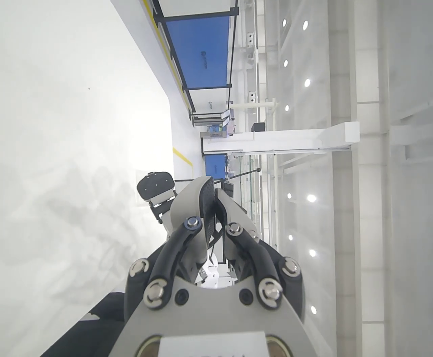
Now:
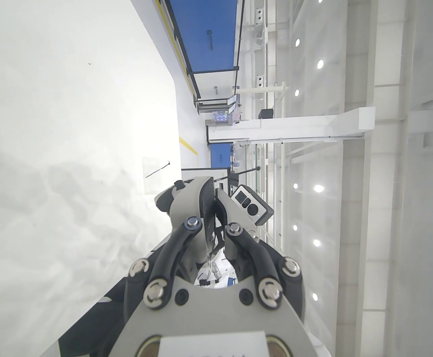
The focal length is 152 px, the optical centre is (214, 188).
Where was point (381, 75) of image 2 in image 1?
[362, 94]
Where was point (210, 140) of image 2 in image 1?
[205, 151]
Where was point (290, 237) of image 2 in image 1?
[286, 247]
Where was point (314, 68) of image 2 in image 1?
[302, 86]
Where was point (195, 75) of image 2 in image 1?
[190, 91]
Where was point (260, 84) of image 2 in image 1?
[252, 100]
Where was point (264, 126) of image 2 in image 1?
[256, 138]
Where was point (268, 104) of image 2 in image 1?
[260, 118]
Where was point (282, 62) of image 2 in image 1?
[272, 80]
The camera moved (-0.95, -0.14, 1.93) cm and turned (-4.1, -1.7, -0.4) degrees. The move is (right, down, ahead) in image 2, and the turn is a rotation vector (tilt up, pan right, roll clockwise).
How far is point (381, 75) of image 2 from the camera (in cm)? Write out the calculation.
Match in image 1: (362, 94)
Lens distortion: too large to triangulate
Depth ≈ 210.2 cm
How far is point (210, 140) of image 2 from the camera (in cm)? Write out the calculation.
Match in image 1: (205, 151)
Lens distortion: small
With the camera's turn undone = (205, 151) rotated by (4.1, 1.7, 0.4) degrees = (210, 139)
Shift in y = 139 - 140 = -1 px, too small to triangulate
Depth ≈ 360.0 cm
